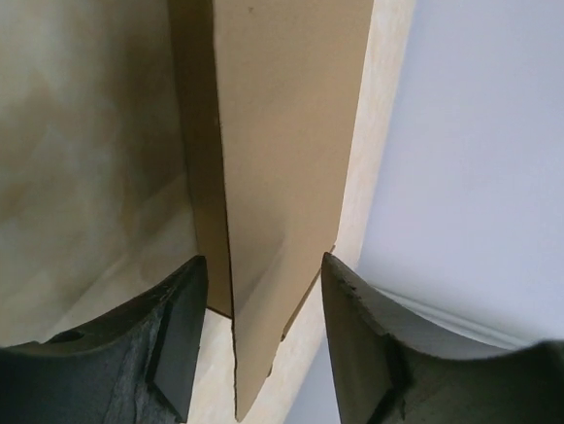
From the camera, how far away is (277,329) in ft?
0.631

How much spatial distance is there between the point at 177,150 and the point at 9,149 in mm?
70

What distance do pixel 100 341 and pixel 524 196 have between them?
78.9 cm

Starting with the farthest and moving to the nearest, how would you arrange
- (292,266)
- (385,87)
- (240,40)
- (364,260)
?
(364,260), (385,87), (292,266), (240,40)

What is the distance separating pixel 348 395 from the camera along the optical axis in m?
0.099

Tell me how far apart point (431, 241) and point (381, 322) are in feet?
2.621

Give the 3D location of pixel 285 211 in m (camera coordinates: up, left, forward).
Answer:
(0.000, -0.001, 0.150)

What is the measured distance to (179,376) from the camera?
9.9cm

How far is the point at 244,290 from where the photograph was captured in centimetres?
13.2

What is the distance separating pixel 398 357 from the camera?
6.4cm

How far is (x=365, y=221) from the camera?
2.667 feet

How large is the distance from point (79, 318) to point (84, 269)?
20 mm

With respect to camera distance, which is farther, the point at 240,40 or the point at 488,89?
the point at 488,89

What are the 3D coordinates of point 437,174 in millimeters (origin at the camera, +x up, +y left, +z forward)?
(73, -303, 747)

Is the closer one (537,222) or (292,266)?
(292,266)

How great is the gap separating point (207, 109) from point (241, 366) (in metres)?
0.104

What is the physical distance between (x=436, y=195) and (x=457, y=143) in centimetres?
11.7

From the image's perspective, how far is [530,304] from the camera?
0.794m

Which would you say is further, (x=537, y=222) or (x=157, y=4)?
(x=537, y=222)

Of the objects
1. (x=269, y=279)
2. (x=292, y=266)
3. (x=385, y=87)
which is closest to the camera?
(x=269, y=279)

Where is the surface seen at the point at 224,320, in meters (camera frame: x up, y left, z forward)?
(-0.075, 0.040, 0.264)

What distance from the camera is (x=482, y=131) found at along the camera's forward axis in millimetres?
674

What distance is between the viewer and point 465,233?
78.2 cm
